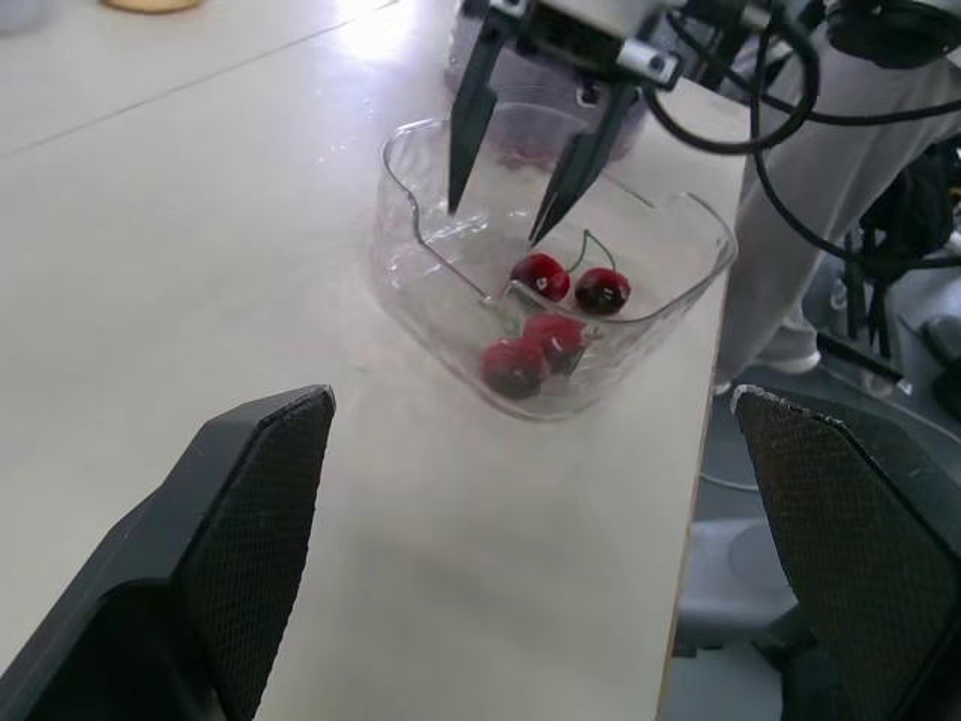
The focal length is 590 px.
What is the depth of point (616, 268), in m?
0.381
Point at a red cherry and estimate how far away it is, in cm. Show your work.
Position in the image: (538, 271)
Edge pixels: (520, 261), (568, 289)
Apparent size = sqrt((568 - 520)**2 + (289 - 261)**2) = 56 px
Actual size ~ 3.1 cm
Distance from the camera = focal length * actual size / apparent size = 590 * 3.1 / 56 = 32.7 cm
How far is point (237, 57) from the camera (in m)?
0.437
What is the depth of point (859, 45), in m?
0.338
